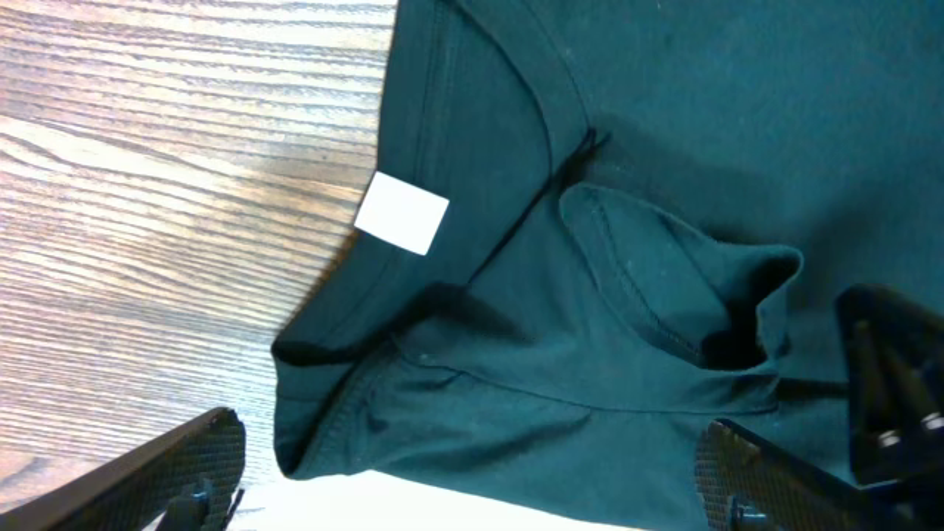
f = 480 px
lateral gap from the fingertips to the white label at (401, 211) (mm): 32 left
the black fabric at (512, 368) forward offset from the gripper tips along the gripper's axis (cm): 12.2
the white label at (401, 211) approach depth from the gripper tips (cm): 13.4
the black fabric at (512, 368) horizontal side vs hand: right
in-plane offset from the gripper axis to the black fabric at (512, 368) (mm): 19 right; 79 down
